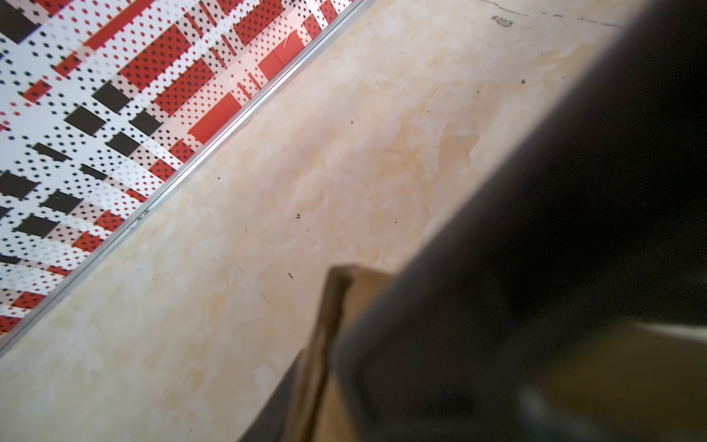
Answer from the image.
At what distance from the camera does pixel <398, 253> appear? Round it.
18 cm

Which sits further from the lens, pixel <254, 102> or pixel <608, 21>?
pixel <254, 102>

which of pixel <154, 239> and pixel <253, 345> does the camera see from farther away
pixel <154, 239>

